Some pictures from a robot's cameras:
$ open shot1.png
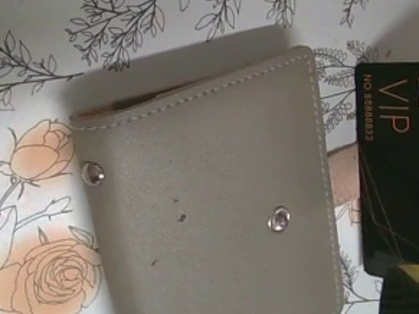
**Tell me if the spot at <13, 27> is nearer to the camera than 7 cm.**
No

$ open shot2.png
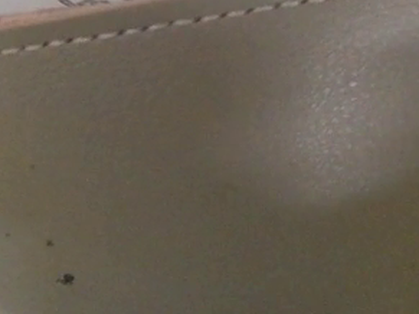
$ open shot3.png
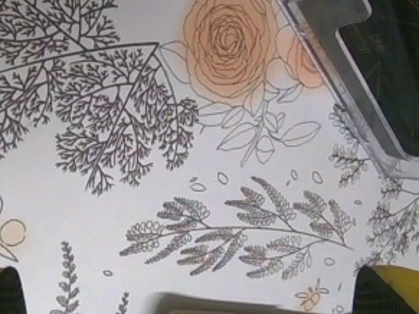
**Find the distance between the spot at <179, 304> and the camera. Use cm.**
That's 19.2 cm.

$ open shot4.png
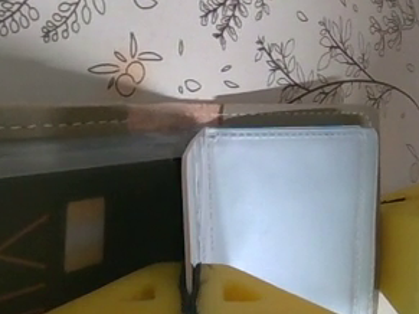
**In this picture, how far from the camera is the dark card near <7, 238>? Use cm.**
Looks like 8.3 cm.

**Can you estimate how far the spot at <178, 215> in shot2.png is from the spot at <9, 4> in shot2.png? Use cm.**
The distance is about 4.1 cm.

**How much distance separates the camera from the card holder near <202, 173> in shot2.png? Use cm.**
Roughly 7.2 cm from the viewpoint.

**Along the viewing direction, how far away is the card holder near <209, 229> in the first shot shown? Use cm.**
About 17.5 cm.

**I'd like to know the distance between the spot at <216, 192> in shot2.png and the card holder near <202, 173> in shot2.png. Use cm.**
Estimated: 0.3 cm.

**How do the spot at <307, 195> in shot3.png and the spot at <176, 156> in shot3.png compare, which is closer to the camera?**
the spot at <176, 156> in shot3.png

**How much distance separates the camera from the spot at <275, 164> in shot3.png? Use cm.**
Looks like 20.8 cm.

